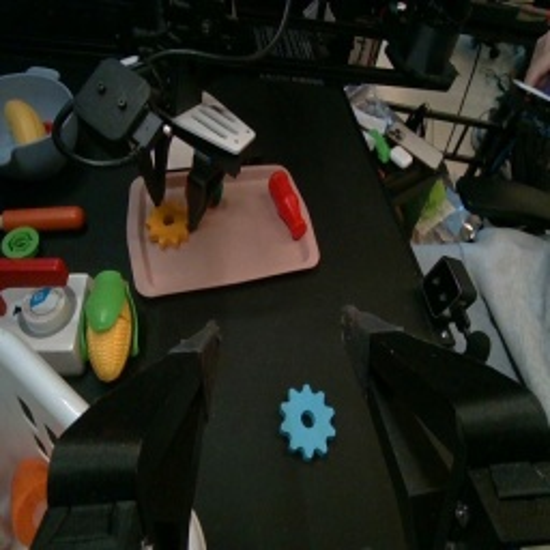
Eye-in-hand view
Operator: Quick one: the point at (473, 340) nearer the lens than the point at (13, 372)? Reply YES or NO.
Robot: NO
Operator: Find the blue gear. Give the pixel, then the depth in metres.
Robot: (310, 420), 0.325 m
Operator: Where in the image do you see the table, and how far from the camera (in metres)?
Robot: (344, 280), 0.427 m
